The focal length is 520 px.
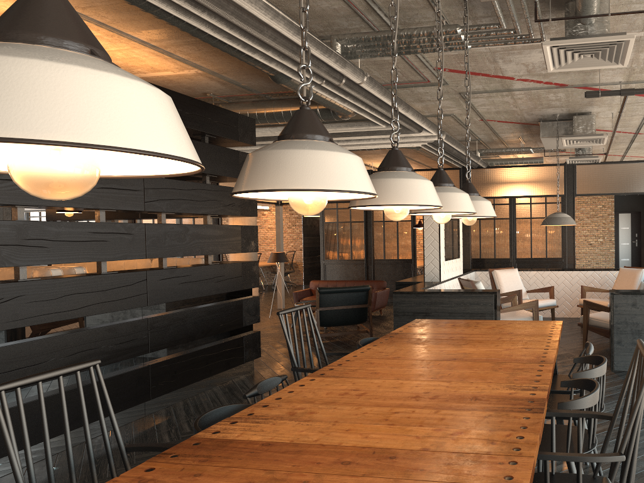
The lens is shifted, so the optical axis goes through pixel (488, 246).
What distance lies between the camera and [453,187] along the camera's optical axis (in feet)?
8.57

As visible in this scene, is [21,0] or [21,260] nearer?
[21,0]

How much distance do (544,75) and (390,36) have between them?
7.04ft

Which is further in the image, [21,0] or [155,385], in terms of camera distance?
[155,385]

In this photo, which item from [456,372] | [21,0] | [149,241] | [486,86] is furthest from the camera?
[486,86]

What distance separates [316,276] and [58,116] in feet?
54.9

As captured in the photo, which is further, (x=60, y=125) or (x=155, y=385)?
(x=155, y=385)

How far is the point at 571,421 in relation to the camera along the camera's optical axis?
232 cm

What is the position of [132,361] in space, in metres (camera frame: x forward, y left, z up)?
(4.18, 2.84, -0.91)

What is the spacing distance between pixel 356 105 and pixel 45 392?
129 inches

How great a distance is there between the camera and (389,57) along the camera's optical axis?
15.9ft

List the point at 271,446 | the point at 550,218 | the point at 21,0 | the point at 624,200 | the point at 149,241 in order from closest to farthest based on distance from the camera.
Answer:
the point at 21,0, the point at 271,446, the point at 149,241, the point at 550,218, the point at 624,200

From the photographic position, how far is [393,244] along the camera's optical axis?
1136 cm

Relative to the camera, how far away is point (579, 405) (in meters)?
2.31

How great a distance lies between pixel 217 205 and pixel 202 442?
3934 mm

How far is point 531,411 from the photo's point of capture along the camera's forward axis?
6.37ft

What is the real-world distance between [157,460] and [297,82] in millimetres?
3649

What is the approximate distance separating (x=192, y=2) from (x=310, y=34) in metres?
0.72

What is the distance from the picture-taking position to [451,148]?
785cm

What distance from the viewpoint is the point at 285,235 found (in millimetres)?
15863

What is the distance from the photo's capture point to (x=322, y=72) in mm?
3999

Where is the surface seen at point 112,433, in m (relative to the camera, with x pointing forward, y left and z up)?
(3.94, 2.82, -1.40)

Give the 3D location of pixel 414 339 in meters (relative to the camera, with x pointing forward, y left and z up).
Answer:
(3.31, 0.47, -0.59)
